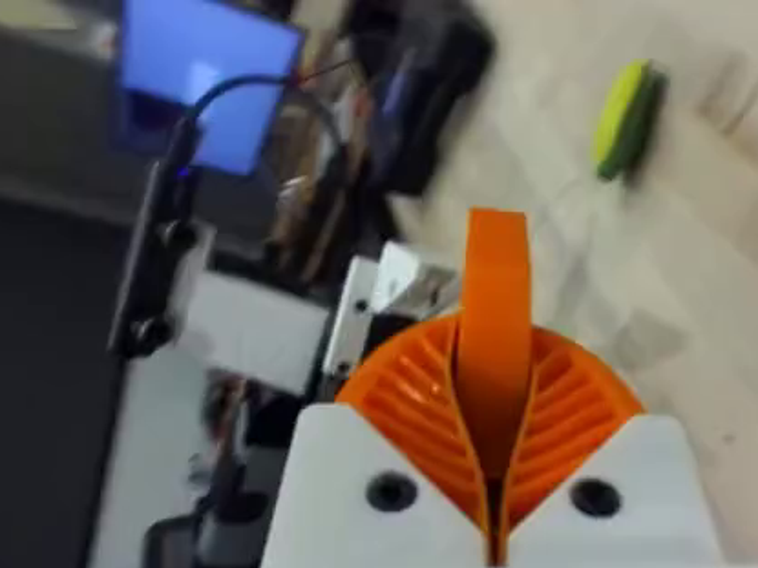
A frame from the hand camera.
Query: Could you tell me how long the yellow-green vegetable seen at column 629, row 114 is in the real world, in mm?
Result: Approx. 90 mm
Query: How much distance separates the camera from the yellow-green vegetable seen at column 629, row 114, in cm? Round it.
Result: Approx. 49 cm
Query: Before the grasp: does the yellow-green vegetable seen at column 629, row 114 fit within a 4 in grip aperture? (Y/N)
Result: Y
